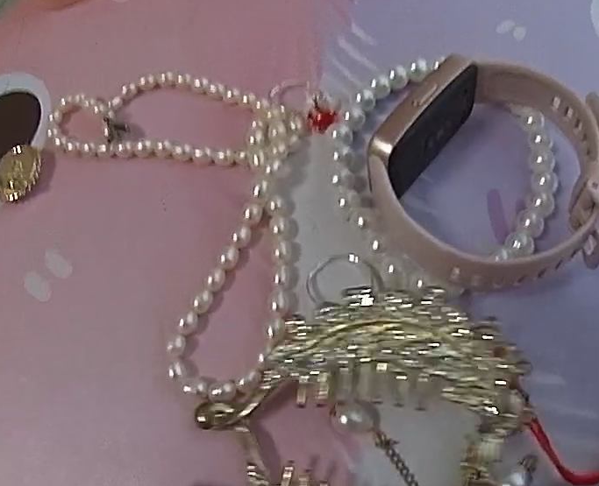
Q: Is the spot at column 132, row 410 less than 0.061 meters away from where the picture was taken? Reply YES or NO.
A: NO
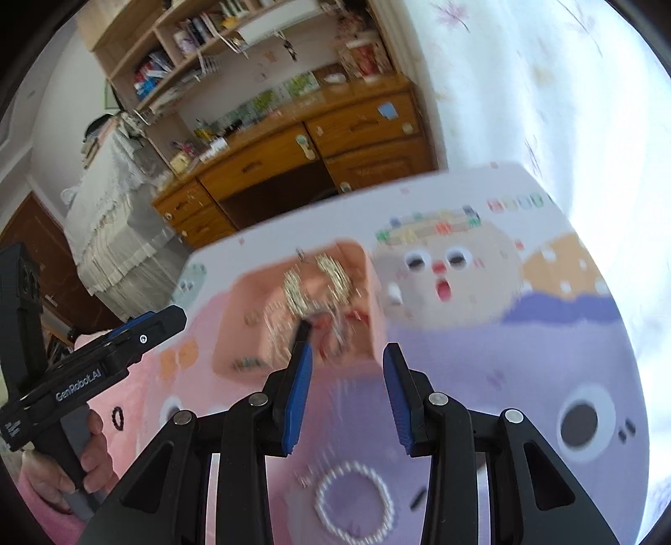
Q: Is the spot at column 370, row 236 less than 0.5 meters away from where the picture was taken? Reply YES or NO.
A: YES
